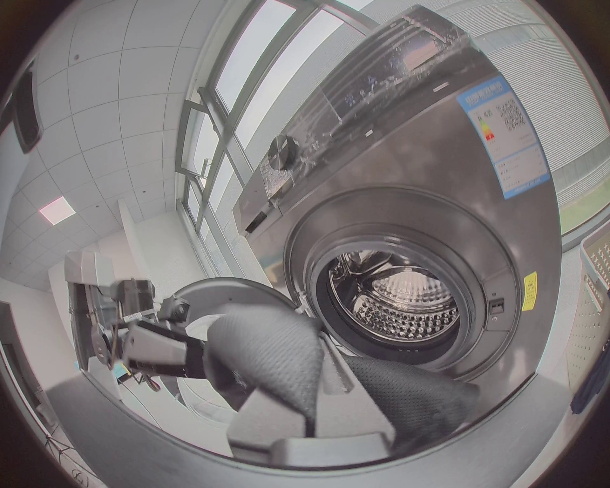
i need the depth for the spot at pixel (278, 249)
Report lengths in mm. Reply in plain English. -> The spot at pixel (278, 249) lies at roughly 377 millimeters from the camera.
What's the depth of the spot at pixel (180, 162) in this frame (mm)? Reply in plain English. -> The spot at pixel (180, 162) sits 2129 millimeters from the camera.
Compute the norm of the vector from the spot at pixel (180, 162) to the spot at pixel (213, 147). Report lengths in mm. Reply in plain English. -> The real-world distance between the spot at pixel (180, 162) and the spot at pixel (213, 147) is approximately 1012 millimeters.
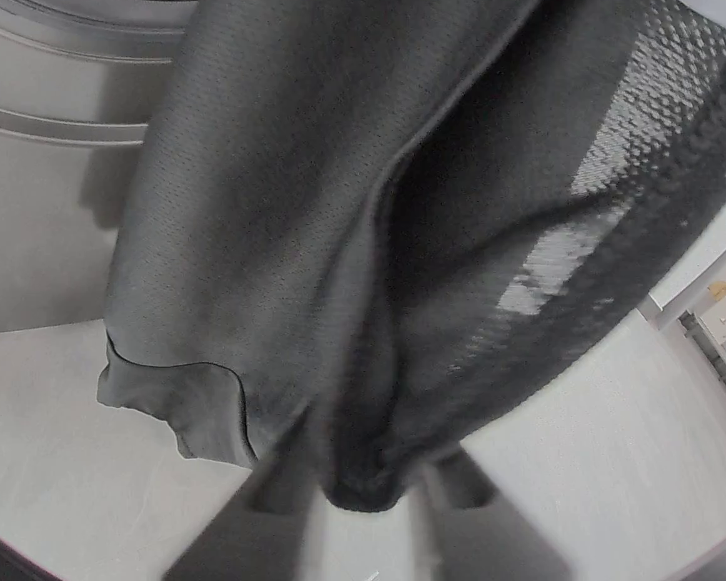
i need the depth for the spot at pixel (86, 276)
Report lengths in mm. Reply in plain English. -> The spot at pixel (86, 276) lies at roughly 233 millimeters from the camera.
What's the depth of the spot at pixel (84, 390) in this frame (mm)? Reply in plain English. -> The spot at pixel (84, 390) sits 256 millimeters from the camera.
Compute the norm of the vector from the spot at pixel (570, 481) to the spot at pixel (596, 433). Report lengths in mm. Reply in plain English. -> The real-world distance between the spot at pixel (570, 481) and the spot at pixel (596, 433) is approximately 178 millimeters.
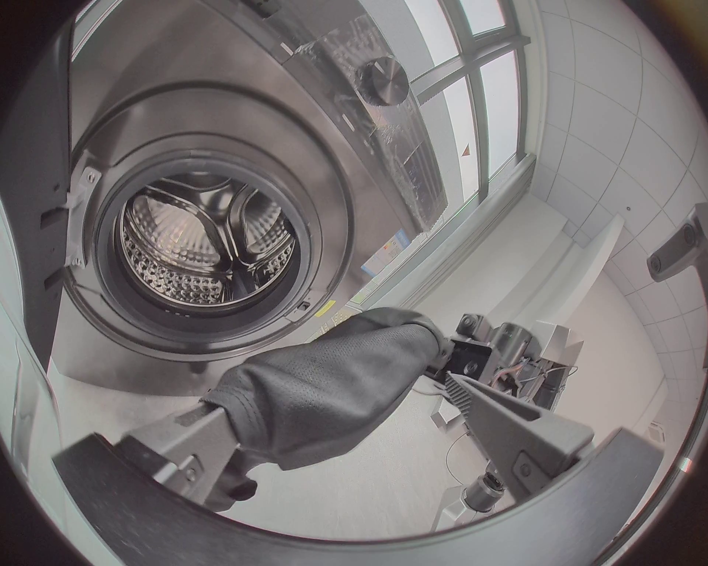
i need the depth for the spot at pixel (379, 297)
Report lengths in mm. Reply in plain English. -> The spot at pixel (379, 297) lies at roughly 2028 millimeters from the camera.
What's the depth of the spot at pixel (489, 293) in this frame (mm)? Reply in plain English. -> The spot at pixel (489, 293) sits 2054 millimeters from the camera.
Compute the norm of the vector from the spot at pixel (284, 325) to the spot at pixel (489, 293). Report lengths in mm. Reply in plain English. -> The real-world distance between the spot at pixel (284, 325) and the spot at pixel (489, 293) is approximately 2468 millimeters.
